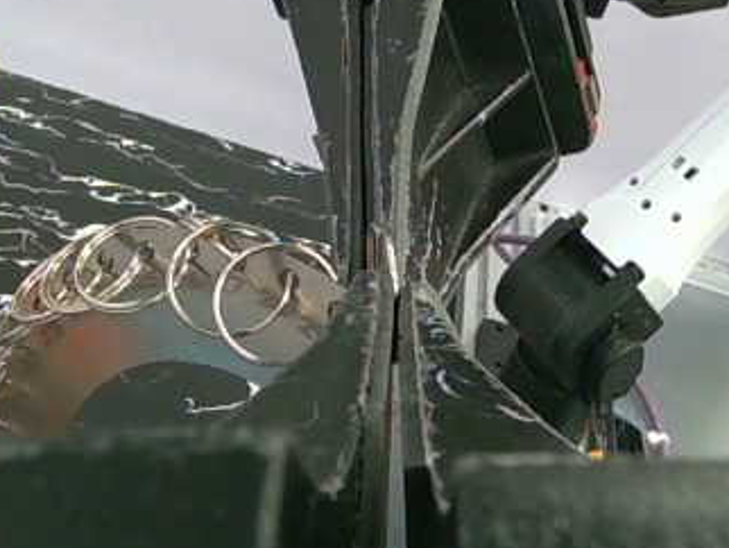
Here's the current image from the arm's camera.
Say how far the spot at pixel [485, 155] is from the spot at pixel [331, 363]. Use cm.

11.4 cm

Distance from the spot at pixel [442, 44] to the spot at pixel [519, 431], in cm?

13.0 cm

Depth comparison between the spot at pixel [331, 363] and the spot at pixel [628, 57]: which is farther?

the spot at pixel [628, 57]

Tell me whether the spot at pixel [37, 241] is closer to the camera than the spot at pixel [442, 44]. Answer yes or no.

no

What is the distance between the camera and the spot at pixel [485, 155], in cm?

20.7 cm

What distance separates the spot at pixel [449, 89] from the camera, in cm?

19.4 cm

For this image, determine the depth of the spot at pixel [519, 431]. Use cm.

8.6 cm

